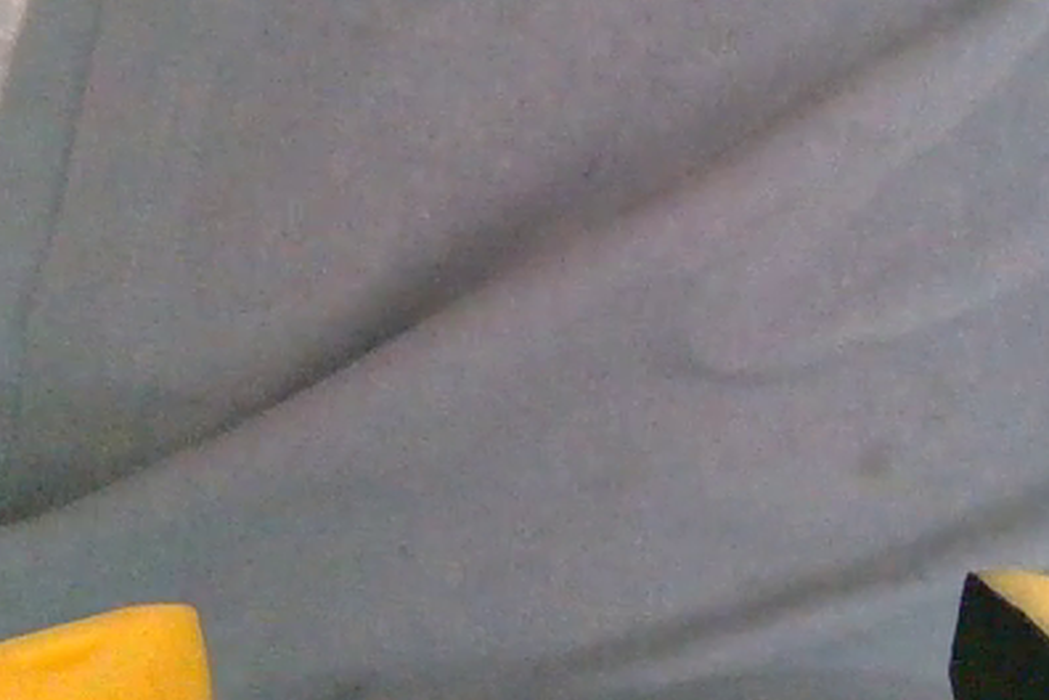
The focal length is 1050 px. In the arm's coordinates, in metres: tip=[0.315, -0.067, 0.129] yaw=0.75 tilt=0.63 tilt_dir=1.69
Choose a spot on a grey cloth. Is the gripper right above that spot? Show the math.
Grey cloth: pixel (692, 133)
Going straight down, the gripper lands at: (344, 453)
Gap right in the picture ≈ 0.077 m
Gap up in the picture ≈ 0.065 m
Picture right, in the arm's axes = (cos(yaw), sin(yaw)) = (cos(0.75), sin(0.75)) = (0.732, 0.682)
Picture up, in the arm's axes = (-sin(yaw), cos(yaw)) = (-0.682, 0.732)
Move = gap right × picture right + gap up × picture up = 0.077 × (0.732, 0.682) + 0.065 × (-0.682, 0.732) = (0.012, 0.100) m
New position = tip + move = (0.315, -0.067) + (0.012, 0.100) = (0.327, 0.033) m
Distance to move = √(0.012² + 0.100²) = 0.101 m
Lined up (within 0.02 m)? 0.101 ≥ 0.02, so no
